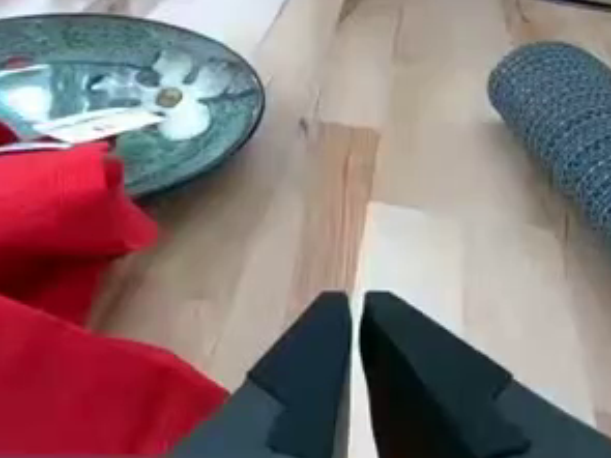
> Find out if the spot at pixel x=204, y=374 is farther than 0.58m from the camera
no
